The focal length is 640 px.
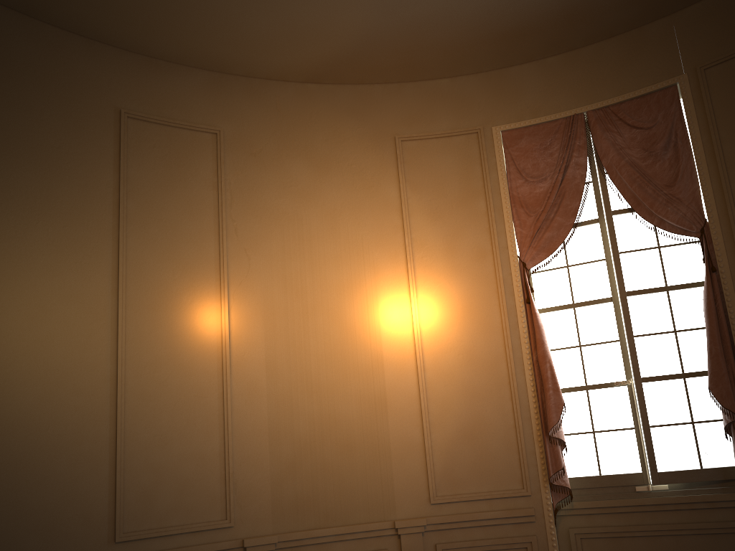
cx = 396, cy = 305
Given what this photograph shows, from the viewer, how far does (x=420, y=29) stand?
4.57 meters

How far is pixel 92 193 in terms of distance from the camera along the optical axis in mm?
4113

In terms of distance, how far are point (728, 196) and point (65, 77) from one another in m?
4.45

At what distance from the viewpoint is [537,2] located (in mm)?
4391

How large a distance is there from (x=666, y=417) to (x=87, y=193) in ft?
13.5

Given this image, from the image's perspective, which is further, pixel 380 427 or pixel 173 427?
pixel 380 427

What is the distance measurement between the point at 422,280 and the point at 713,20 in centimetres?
274

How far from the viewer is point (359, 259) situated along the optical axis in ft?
15.7

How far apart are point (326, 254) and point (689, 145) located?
270 cm

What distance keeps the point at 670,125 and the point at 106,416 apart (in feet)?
13.8

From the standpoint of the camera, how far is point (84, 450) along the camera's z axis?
12.2 ft

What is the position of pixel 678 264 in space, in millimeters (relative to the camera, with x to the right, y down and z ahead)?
(2008, -289, 4536)

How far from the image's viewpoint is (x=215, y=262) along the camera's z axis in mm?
4465

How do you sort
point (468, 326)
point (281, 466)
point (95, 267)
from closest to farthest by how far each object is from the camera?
point (95, 267), point (281, 466), point (468, 326)

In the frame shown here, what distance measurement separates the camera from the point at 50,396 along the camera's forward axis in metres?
3.68

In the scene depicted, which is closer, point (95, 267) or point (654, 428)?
point (95, 267)

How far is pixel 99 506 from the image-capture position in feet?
12.2

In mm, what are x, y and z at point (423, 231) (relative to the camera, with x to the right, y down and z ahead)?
(207, -565, 4893)

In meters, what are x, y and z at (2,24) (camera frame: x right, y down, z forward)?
(-2.45, -1.74, 3.95)

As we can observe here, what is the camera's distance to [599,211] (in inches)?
191

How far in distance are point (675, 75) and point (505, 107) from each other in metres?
1.24

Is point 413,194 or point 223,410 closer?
point 223,410

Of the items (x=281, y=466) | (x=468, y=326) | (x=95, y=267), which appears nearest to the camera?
(x=95, y=267)
